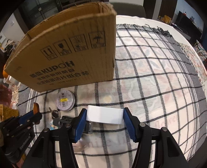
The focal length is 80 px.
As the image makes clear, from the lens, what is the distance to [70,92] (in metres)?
0.166

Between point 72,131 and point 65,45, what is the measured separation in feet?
0.308

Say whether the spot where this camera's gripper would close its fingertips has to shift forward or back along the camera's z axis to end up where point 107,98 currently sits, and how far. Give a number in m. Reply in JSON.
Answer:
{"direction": "forward", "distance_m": 0.046}

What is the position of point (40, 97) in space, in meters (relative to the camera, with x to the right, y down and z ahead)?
(-0.196, 0.027, 0.186)

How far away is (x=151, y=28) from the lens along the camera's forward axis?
295 mm

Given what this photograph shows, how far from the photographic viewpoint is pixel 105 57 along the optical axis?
0.351ft

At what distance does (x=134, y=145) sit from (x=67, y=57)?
0.205 m

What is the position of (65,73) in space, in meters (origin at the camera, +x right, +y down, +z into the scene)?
(-0.070, -0.028, 0.126)

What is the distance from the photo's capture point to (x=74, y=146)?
11.6 cm

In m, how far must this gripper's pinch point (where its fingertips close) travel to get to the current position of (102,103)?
0.043

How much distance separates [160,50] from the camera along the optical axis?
22.3 centimetres

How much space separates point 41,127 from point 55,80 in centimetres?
15.1

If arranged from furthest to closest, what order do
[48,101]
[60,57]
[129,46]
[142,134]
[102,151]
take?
[129,46], [48,101], [102,151], [60,57], [142,134]

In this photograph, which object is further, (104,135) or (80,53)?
(104,135)

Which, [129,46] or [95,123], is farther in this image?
[129,46]

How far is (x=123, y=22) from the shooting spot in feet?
1.014

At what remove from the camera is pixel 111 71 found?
14.8 centimetres

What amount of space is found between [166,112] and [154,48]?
0.747 feet

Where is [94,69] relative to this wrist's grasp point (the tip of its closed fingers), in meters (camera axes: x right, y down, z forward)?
(-0.019, -0.070, 0.003)

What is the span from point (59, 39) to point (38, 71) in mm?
80

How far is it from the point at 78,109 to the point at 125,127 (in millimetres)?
110

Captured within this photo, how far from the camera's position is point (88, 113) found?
0.335ft

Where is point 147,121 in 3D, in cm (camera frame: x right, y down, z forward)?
(9.5, 7.3, 14.9)

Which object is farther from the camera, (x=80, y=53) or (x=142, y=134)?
(x=80, y=53)

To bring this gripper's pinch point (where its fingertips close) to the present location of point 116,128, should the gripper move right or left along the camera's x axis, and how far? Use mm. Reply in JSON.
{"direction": "right", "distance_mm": 24}

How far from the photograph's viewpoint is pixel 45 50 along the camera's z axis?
70 mm

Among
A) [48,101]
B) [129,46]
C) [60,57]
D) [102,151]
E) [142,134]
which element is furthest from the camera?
[129,46]
